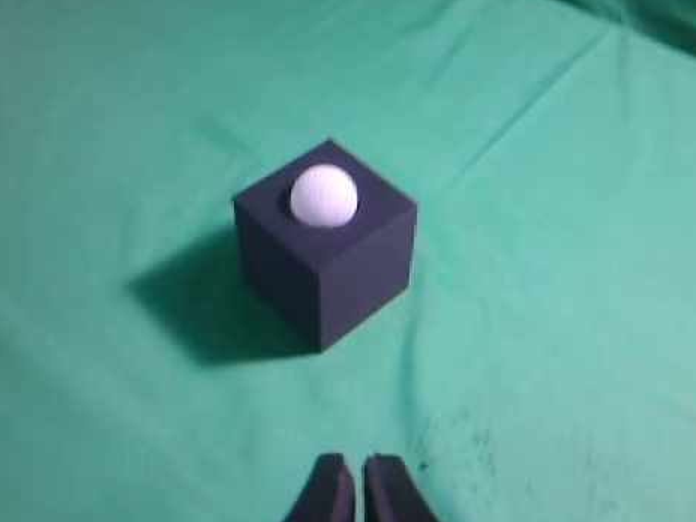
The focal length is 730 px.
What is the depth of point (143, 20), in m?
0.722
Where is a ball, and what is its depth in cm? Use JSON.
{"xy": [324, 189], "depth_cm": 43.6}
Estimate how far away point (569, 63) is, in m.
0.679
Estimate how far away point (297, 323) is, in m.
0.478
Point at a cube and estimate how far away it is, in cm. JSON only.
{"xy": [324, 279], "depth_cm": 42.4}
